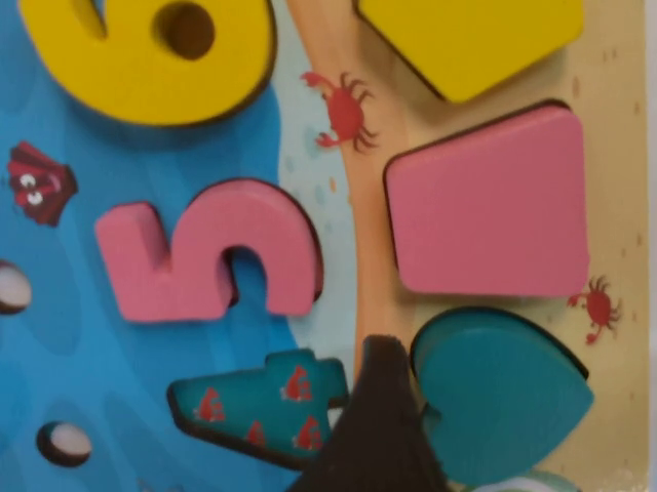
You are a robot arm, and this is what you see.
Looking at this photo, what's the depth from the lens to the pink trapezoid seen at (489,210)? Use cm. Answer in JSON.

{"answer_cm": 10.8}

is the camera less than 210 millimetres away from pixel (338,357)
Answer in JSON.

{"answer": true}

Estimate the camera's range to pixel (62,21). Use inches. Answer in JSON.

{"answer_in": 4.0}

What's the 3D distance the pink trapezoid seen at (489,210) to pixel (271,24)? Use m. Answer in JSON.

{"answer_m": 0.048}

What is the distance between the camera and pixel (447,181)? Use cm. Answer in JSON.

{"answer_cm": 10.7}

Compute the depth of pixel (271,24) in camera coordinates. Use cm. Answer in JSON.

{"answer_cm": 10.2}

